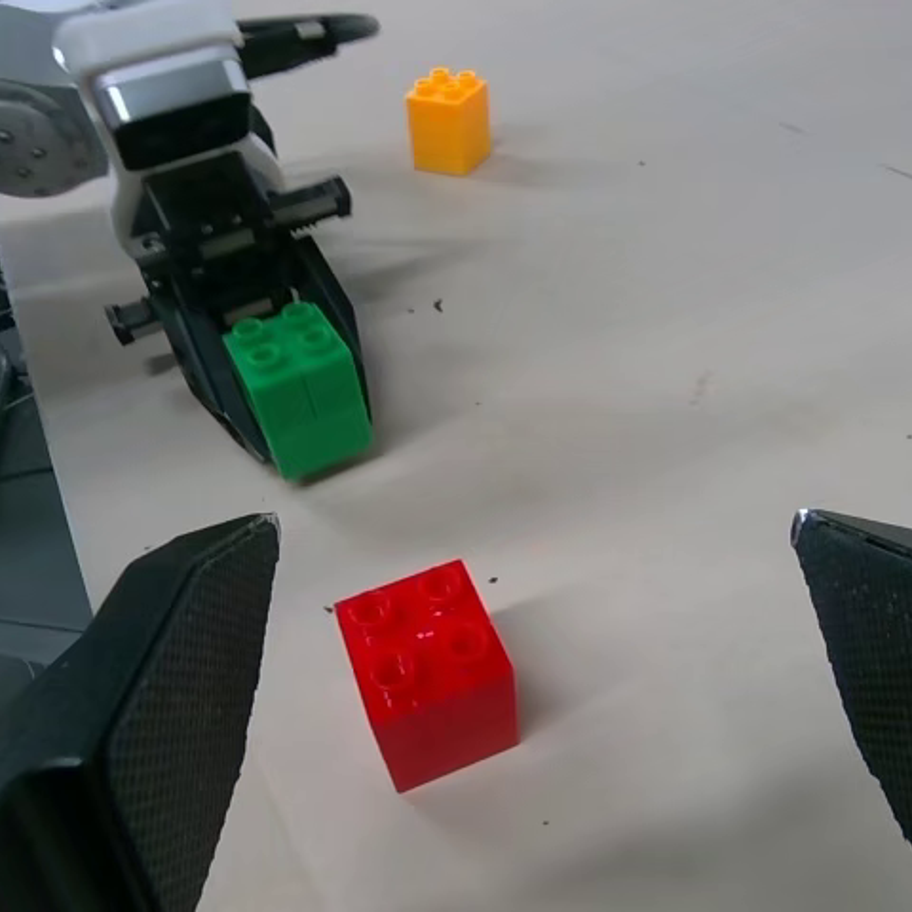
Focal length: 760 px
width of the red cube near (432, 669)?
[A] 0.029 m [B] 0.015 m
[A] 0.029 m
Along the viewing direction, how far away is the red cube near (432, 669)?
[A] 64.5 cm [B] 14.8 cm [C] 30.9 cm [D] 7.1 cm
[B] 14.8 cm
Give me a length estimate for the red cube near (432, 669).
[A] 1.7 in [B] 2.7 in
[A] 1.7 in
